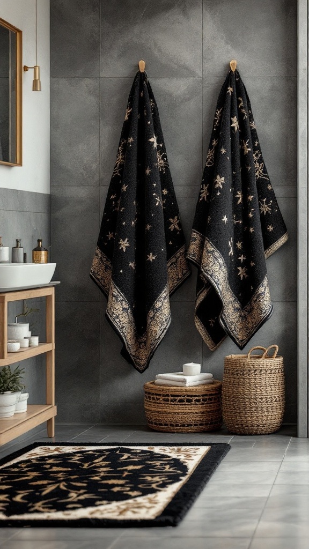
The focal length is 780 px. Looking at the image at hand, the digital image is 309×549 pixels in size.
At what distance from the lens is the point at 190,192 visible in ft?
15.2

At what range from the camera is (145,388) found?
4.41m

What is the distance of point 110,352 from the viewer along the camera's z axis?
15.3 ft

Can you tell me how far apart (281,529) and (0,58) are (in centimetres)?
265

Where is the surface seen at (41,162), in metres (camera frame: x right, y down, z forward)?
(-0.66, -0.65, 4.56)

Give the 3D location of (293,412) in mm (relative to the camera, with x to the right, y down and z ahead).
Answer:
(806, 802, 4551)

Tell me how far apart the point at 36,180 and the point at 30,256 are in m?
0.45

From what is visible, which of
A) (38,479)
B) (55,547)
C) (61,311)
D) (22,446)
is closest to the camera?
(55,547)

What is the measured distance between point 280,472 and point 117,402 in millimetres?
1496

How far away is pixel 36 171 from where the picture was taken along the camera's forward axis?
4.46 meters

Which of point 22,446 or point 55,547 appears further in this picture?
point 22,446

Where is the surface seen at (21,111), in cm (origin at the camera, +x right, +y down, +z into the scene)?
(-71, -87, 418)

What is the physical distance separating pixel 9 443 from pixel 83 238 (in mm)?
1316

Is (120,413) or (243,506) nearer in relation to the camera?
(243,506)

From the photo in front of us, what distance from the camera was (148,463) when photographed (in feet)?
11.3

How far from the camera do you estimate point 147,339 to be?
4430 mm

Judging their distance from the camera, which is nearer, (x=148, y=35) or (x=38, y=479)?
(x=38, y=479)

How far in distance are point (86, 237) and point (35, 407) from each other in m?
1.13

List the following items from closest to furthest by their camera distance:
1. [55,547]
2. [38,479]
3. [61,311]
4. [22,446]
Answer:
[55,547]
[38,479]
[22,446]
[61,311]

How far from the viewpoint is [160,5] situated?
4.62 meters

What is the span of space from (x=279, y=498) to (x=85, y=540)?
2.69 feet

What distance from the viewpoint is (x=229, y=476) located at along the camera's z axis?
332cm

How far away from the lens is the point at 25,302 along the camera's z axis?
426 cm
